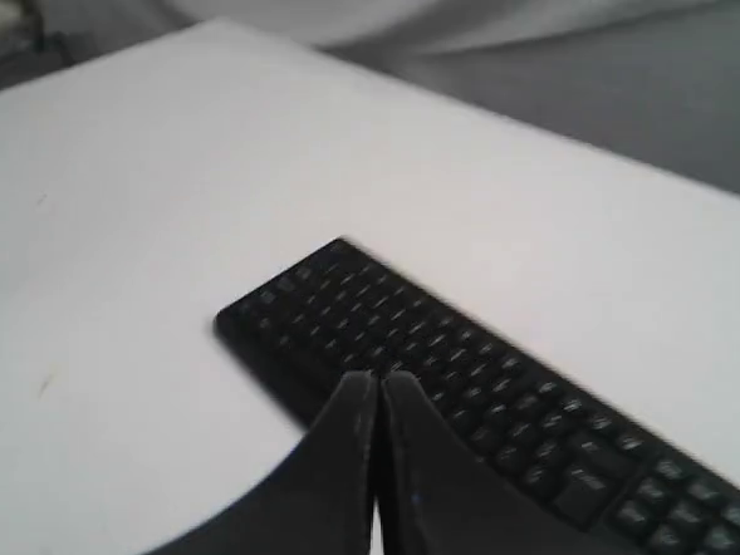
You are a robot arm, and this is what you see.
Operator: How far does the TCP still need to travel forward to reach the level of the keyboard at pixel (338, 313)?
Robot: The keyboard at pixel (338, 313) lies ahead of the gripper tips, along the gripper axis, by 0.327 metres.
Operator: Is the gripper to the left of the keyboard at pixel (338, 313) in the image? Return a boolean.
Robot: false
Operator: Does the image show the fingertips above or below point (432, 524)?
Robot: The fingertips appear above point (432, 524) in the image.
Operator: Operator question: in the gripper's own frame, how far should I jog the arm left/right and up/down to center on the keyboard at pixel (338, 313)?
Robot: To line the gripper up with the keyboard at pixel (338, 313) in its own frame, it should move 0.022 metres left and 0.115 metres down.
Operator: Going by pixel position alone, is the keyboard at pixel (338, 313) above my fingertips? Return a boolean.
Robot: True.
